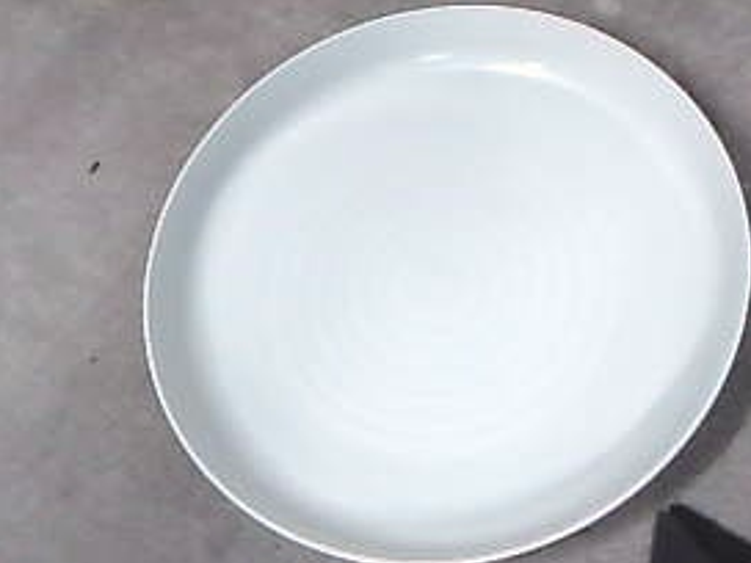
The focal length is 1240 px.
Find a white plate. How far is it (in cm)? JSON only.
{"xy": [445, 296], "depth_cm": 38.9}
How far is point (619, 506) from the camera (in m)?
0.349
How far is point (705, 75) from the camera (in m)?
0.393
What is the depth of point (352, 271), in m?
0.404
